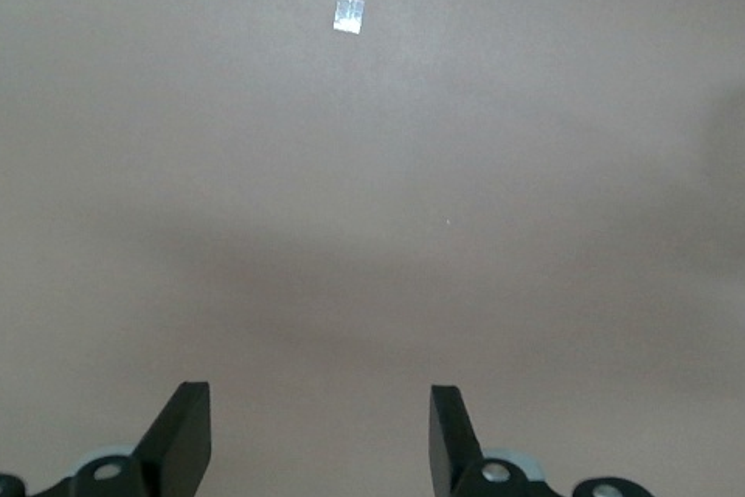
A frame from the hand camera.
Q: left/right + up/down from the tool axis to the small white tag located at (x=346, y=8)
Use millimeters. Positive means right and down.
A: +0, -187
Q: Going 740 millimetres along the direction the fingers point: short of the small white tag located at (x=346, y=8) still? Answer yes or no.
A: no
